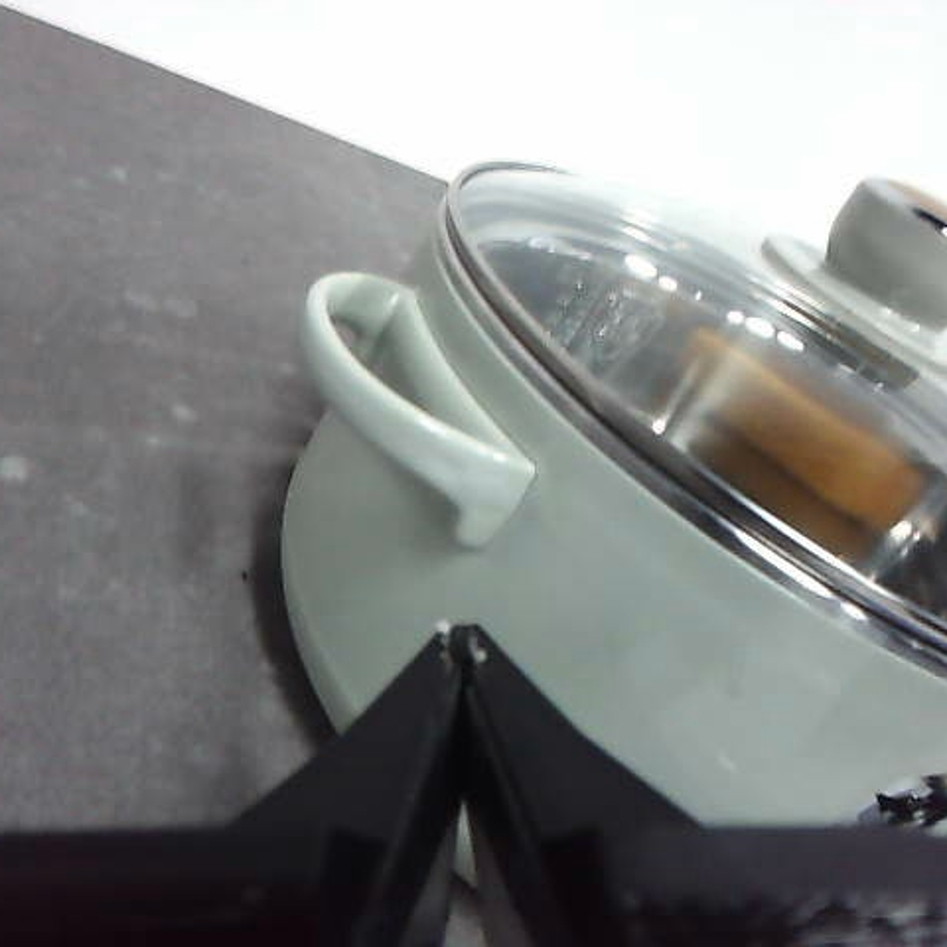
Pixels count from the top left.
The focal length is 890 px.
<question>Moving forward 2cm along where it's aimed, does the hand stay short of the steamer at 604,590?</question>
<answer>Yes</answer>
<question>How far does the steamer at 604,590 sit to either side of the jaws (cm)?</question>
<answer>Right: 3.0cm</answer>
